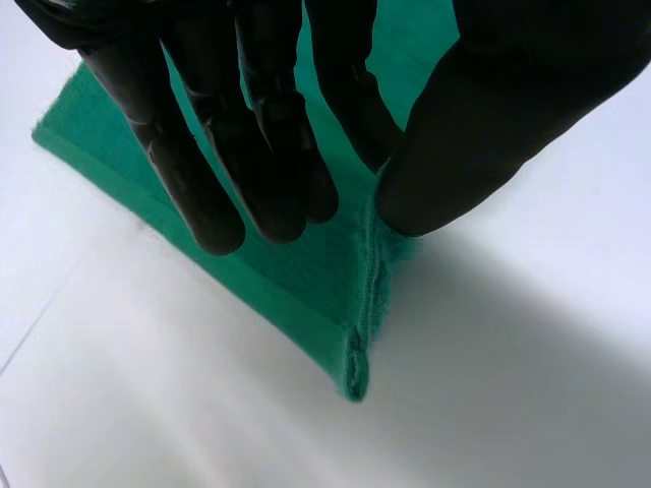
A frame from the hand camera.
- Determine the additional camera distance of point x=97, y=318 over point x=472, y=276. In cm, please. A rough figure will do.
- 4 cm
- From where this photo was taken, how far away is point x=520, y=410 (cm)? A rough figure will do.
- 24 cm
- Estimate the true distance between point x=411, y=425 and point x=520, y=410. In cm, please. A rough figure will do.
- 6 cm
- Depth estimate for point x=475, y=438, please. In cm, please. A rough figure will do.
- 24 cm
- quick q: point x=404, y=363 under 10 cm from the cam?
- no
